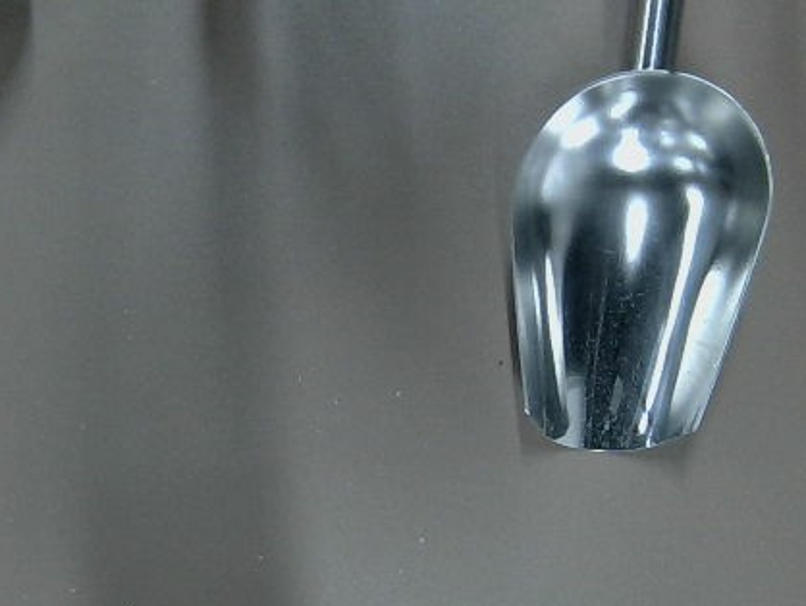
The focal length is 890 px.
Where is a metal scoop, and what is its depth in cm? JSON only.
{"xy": [644, 180], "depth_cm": 34.4}
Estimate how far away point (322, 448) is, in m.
0.386
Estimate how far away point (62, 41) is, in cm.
39.5
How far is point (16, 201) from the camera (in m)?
0.396
